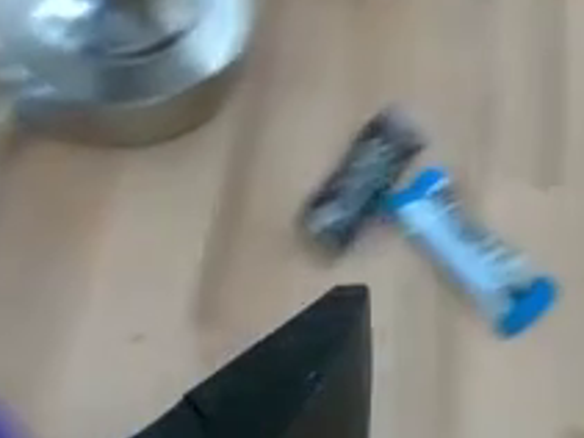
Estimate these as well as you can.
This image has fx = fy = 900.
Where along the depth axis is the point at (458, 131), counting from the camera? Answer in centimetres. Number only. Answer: 47.4
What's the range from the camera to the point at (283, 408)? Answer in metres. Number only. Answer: 0.075
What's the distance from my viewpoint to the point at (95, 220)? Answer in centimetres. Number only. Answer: 42.5
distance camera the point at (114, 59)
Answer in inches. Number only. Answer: 16.6
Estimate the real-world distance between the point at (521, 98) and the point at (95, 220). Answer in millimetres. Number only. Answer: 235
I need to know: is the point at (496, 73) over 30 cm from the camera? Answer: Yes
